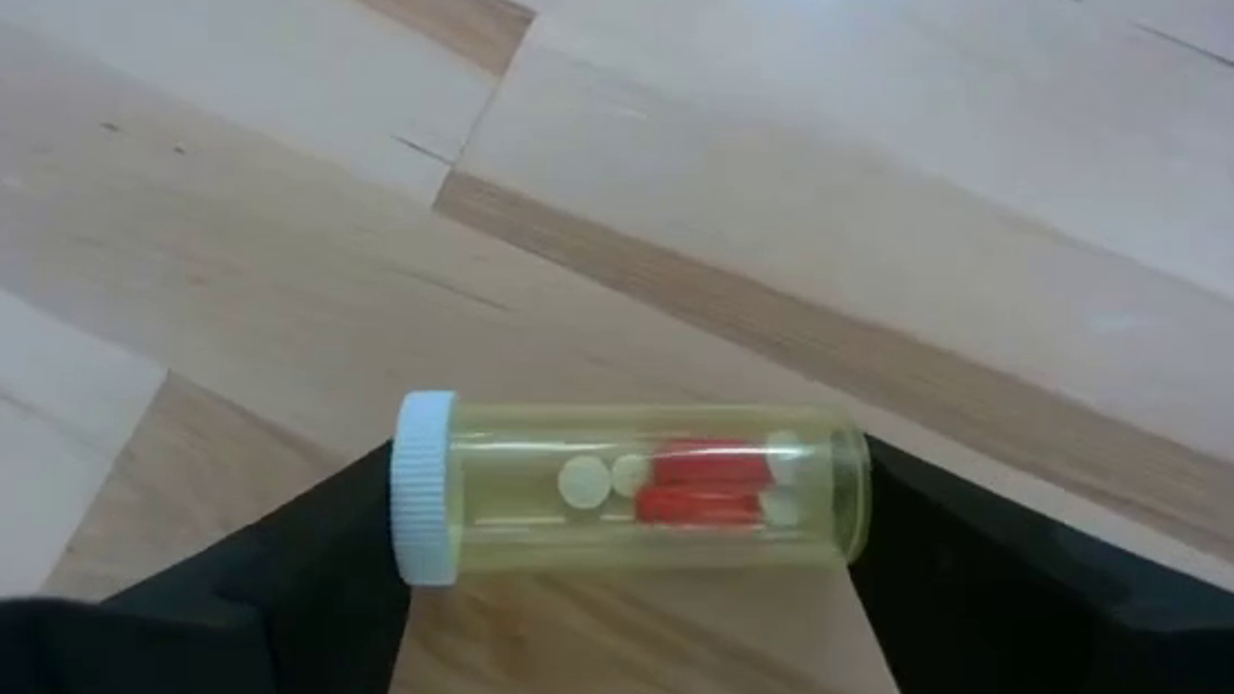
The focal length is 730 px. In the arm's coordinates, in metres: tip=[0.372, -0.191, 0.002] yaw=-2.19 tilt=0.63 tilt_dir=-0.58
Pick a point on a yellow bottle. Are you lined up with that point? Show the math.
Yellow bottle: at (632, 485)
Spot straight below the gripper: (637, 470)
Gap right in the picture ≈ -0.001 m
Gap up in the picture ≈ -0.003 m
Picture right, in the arm's axes = (cos(yaw), sin(yaw)) = (cos(-2.19), sin(-2.19)) = (-0.580, -0.814)
Picture up, in the arm's axes = (-sin(yaw), cos(yaw)) = (0.814, -0.580)
Move = gap right * picture right + gap up * picture up = -0.001 * (-0.580, -0.814) + (-0.003) * (0.814, -0.580) = (-0.002, 0.003) m
Goal = tip + move = (0.372, -0.191) + (-0.002, 0.003) = (0.370, -0.188) m
Distance to move = sqrt((-0.002)^2 + 0.003^2) = 0.004 m
Lined up (within 0.02 m)? 0.004 < 0.02, so yes
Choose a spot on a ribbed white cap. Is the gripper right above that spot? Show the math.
Ribbed white cap: at (427, 485)
Spot straight below the gripper: (637, 470)
Gap right in the picture ≈ -0.027 m
Gap up in the picture ≈ -0.003 m
Picture right, in the arm's axes = (cos(yaw), sin(yaw)) = (cos(-2.19), sin(-2.19)) = (-0.580, -0.814)
Picture up, in the arm's axes = (-sin(yaw), cos(yaw)) = (0.814, -0.580)
Move = gap right * picture right + gap up * picture up = -0.027 * (-0.580, -0.814) + (-0.003) * (0.814, -0.580) = (0.013, 0.024) m
Goal = tip + move = (0.372, -0.191) + (0.013, 0.024) = (0.385, -0.167) m
Distance to move = sqrt(0.013^2 + 0.024^2) = 0.027 m
Lined up (within 0.02 m)? 0.027 >= 0.02, so no
